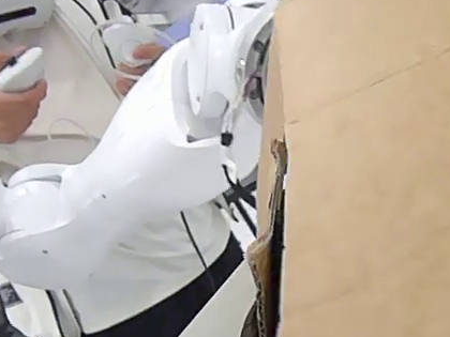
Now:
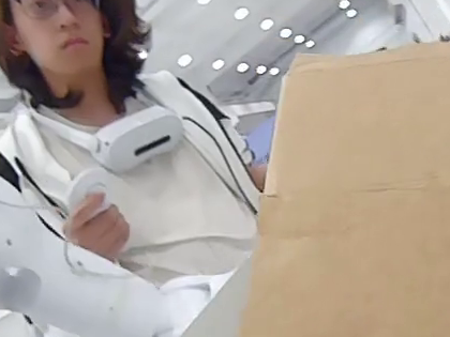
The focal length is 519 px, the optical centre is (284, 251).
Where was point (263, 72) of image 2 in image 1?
out of view
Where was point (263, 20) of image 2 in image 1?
out of view
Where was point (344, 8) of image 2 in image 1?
out of view
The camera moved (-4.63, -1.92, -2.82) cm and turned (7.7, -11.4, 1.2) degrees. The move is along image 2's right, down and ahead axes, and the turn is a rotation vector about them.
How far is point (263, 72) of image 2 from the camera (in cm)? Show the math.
Match in image 1: out of view, so can't triangulate
Depth by eye ≈ 461.4 cm
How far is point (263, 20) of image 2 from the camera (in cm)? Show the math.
Match in image 1: out of view, so can't triangulate
Depth by eye ≈ 482.6 cm
